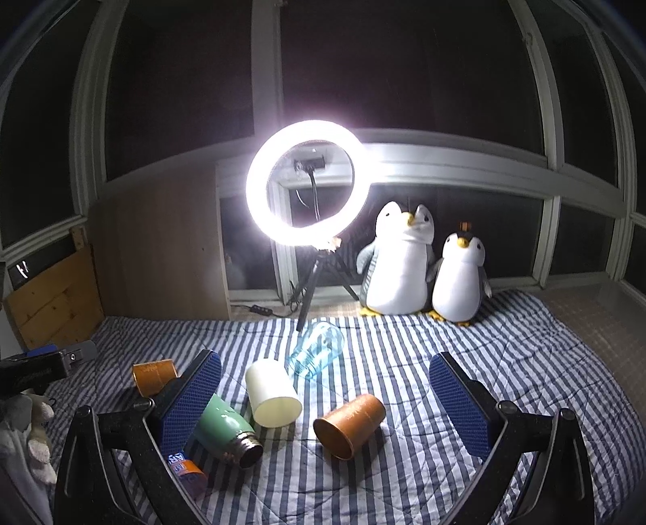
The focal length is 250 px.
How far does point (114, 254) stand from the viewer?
0.558 metres

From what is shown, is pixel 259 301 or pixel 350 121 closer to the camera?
pixel 350 121

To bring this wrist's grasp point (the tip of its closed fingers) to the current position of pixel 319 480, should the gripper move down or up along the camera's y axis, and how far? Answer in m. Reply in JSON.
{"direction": "down", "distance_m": 0.217}

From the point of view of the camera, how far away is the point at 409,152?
1.626ft

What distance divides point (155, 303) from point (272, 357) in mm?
399

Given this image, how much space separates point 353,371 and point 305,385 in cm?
8.9

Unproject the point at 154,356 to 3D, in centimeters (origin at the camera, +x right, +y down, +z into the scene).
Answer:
(-38.6, 17.5, 45.3)

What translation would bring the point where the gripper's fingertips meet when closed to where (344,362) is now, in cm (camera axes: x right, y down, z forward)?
(3.5, 11.6, 31.7)

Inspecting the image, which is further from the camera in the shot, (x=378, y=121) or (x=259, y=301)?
(x=259, y=301)

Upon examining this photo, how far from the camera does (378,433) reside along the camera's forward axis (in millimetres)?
301

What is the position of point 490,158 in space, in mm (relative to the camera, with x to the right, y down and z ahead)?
(425, -309, 479)

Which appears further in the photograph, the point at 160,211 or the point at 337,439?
the point at 160,211

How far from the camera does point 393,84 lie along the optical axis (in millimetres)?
473

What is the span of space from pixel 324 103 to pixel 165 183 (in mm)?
447

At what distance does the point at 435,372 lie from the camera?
0.105 metres

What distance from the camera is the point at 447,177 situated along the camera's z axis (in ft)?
1.694

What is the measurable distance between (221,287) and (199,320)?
0.382 feet

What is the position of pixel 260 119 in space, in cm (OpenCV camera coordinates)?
(-15.0, -37.3, 48.3)

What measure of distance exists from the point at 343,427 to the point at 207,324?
448 mm

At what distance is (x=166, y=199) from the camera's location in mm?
521

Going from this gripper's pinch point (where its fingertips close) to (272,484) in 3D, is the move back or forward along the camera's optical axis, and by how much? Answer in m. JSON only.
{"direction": "forward", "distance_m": 0.104}

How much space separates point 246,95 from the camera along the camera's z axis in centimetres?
47.1

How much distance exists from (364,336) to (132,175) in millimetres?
776

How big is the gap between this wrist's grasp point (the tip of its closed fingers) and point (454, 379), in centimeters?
6.7

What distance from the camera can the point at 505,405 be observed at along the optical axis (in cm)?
6.3
